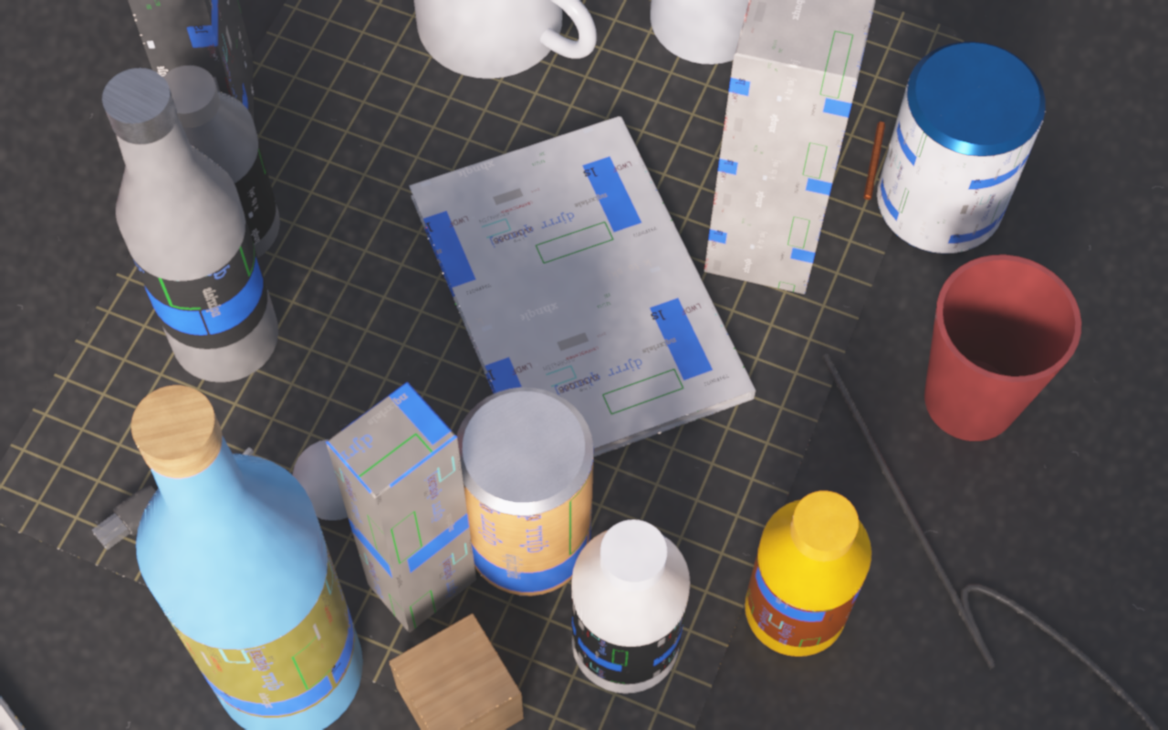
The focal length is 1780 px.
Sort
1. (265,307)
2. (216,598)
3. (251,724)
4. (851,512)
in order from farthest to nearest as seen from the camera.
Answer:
(265,307) → (251,724) → (851,512) → (216,598)

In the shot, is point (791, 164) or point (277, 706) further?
point (791, 164)

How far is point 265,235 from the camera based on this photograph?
1.018 meters

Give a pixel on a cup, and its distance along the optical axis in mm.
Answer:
(999, 338), 976 mm

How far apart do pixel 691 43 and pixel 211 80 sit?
30.5 cm

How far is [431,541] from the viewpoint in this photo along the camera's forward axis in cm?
85.0

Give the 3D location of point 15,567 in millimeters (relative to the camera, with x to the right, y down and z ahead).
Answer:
(-301, 107, 944)

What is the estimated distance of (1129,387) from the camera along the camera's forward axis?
99.6cm

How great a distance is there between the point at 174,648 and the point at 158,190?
24.5 cm

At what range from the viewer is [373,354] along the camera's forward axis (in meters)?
1.000

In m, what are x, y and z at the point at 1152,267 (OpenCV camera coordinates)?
(0.329, -0.056, 1.031)

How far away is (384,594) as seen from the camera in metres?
0.914

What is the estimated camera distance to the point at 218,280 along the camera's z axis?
900 millimetres

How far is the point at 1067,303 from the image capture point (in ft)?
2.998

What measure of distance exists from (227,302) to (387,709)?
22.5 cm

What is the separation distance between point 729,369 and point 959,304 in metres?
0.130

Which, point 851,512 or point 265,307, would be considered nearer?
point 851,512

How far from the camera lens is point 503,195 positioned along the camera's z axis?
1034 mm
